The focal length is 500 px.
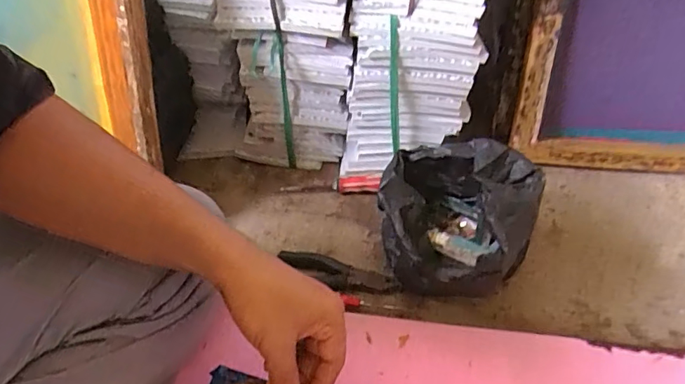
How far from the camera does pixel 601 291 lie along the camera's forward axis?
591 millimetres

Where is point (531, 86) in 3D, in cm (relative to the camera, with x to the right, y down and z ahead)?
(26.0, -14.5, 69.0)

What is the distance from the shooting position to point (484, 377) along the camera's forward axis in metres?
0.505

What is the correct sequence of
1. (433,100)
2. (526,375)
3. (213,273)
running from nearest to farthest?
1. (213,273)
2. (526,375)
3. (433,100)

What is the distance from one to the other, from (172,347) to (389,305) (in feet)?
0.772

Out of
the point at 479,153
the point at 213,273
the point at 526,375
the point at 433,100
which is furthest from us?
the point at 433,100

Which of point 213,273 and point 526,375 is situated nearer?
point 213,273

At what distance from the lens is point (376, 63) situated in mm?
629

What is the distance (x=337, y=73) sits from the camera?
652 millimetres

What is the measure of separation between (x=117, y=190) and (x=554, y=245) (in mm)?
515

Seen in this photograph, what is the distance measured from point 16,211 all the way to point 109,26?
22.1 cm

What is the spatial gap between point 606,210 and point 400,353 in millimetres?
375

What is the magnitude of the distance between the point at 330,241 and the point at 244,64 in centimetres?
25.4

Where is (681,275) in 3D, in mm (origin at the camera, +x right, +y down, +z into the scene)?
(415, 102, 616)

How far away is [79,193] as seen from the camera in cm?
38.0

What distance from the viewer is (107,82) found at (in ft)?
1.785

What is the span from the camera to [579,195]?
70.8cm

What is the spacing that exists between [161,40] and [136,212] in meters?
0.406

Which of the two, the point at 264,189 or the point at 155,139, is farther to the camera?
the point at 264,189

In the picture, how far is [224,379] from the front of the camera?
1.491 feet

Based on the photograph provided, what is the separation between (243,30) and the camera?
23.92 inches

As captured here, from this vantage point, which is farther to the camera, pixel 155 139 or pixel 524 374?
pixel 155 139

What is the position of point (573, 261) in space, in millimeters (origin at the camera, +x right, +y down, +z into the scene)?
(286, 86, 622)
